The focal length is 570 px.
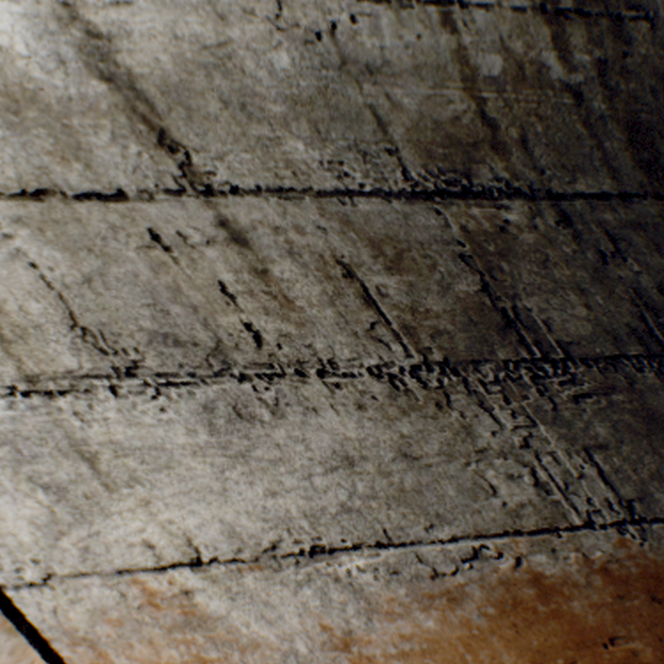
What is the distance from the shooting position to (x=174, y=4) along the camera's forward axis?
73 cm

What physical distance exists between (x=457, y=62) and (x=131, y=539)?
85 centimetres

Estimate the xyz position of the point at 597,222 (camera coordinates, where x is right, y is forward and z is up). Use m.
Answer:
(0.43, 0.98, 0.18)

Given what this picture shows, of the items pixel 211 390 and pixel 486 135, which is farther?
pixel 486 135

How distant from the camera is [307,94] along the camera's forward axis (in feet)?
2.68

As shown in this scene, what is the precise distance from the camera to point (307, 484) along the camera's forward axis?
86cm

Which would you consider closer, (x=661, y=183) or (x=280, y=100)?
(x=280, y=100)

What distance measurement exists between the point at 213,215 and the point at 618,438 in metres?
0.76

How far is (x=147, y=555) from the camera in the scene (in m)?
0.80

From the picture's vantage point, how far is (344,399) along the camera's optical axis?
2.89ft

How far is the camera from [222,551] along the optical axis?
83cm

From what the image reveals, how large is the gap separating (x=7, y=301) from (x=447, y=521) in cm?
74

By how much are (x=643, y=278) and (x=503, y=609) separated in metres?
0.60

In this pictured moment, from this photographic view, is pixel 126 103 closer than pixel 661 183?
Yes

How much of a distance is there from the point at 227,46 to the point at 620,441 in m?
0.88

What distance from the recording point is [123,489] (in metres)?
0.80

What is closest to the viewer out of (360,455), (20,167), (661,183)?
(20,167)

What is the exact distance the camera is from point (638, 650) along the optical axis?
3.30ft

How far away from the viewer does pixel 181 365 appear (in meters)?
0.82

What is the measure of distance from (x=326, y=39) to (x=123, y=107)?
0.98ft

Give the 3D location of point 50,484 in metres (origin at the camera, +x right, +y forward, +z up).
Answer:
(-0.40, 0.77, -0.22)

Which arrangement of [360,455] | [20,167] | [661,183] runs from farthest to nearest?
[661,183], [360,455], [20,167]

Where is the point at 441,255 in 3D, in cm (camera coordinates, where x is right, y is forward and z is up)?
(17, 91, 12)
